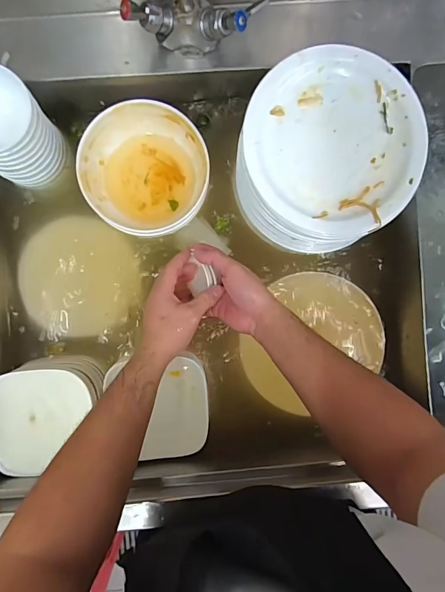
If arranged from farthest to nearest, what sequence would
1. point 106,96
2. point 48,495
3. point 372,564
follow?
point 106,96
point 48,495
point 372,564

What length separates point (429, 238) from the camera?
0.605m

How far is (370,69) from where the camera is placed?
45.6 centimetres

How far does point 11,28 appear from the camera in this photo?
0.480 metres

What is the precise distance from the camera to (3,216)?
581mm

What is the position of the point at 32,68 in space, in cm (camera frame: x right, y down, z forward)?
(-25.6, -30.6, 49.3)

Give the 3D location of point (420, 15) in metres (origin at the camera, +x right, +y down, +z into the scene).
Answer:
(0.264, -0.375, 0.490)

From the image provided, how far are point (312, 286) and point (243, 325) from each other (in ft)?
0.567

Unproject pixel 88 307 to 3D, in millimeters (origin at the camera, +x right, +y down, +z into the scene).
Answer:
(-206, 17, 565)

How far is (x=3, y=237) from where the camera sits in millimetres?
580

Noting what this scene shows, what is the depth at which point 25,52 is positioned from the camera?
19.23 inches

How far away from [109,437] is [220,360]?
0.772 feet

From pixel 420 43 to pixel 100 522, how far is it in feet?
2.308

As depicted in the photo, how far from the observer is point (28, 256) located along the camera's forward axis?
0.580m

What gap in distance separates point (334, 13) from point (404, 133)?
184 millimetres

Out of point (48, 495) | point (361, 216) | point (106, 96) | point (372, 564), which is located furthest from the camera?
point (106, 96)

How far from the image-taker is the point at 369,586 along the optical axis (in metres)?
0.217

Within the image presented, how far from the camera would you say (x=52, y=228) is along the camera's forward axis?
57.1 cm

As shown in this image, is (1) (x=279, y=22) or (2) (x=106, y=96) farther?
(2) (x=106, y=96)

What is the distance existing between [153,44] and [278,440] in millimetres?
579

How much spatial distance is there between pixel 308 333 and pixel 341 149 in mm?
241

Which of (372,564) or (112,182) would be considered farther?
(112,182)

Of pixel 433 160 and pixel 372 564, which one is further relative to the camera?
pixel 433 160
